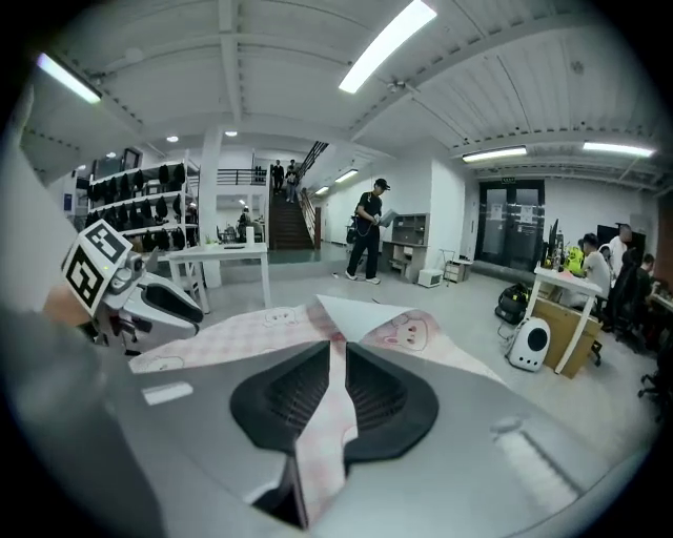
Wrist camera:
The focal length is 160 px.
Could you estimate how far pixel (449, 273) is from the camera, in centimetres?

289.1 centimetres.

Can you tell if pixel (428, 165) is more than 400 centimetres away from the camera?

No.

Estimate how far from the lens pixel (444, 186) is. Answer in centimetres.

262.6 centimetres.

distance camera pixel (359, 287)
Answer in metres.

2.568 metres.

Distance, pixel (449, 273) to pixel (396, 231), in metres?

1.435 metres.

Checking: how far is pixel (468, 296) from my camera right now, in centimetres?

212.3 centimetres.

